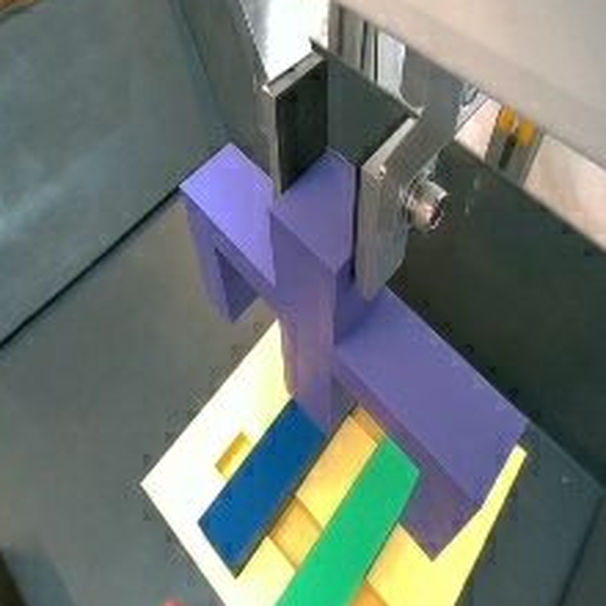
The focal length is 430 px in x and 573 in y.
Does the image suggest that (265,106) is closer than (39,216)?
Yes

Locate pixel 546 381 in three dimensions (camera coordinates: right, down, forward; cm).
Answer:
(23.1, 5.6, 39.7)

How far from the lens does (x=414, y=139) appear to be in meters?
0.11

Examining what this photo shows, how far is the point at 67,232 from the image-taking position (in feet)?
1.64

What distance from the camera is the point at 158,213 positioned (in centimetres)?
54.9

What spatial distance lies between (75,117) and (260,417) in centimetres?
35.1

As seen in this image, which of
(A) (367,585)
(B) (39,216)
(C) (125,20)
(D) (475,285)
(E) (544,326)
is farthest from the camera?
(C) (125,20)

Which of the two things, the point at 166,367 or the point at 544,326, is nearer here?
the point at 544,326

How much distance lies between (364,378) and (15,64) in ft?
1.66

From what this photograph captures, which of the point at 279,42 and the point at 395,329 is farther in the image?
the point at 395,329

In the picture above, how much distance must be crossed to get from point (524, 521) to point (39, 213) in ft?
1.83

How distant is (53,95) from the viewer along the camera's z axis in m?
0.49

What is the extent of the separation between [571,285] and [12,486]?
51.6 centimetres

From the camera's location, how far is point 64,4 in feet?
1.61

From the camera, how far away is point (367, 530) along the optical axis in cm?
30.7

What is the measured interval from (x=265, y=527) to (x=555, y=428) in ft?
0.95

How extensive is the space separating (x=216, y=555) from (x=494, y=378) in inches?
11.83

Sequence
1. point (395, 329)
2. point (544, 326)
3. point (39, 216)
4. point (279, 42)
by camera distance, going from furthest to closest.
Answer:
point (39, 216) → point (544, 326) → point (395, 329) → point (279, 42)

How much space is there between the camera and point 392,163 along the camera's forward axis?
11.1 centimetres

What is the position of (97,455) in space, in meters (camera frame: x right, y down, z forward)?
(-0.198, 0.111, 0.414)

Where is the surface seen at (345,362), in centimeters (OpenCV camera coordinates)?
(1.6, 1.7, 15.9)

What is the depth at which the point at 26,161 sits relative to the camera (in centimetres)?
47.9

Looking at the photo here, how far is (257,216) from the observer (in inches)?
7.46
